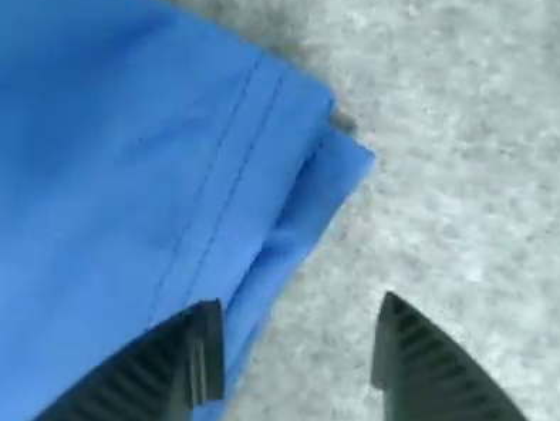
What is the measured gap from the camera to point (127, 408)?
100mm

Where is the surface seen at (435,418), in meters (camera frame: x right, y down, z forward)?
(0.021, 0.028, 0.090)

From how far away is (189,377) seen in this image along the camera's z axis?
0.387ft

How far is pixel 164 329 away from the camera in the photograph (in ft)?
0.394

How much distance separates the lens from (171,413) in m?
0.104

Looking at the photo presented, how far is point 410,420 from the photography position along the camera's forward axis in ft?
0.295

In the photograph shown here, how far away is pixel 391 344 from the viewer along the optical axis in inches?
4.30

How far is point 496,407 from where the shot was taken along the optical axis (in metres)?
0.092

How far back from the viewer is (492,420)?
0.090 meters

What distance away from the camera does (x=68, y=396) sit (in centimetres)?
10.1
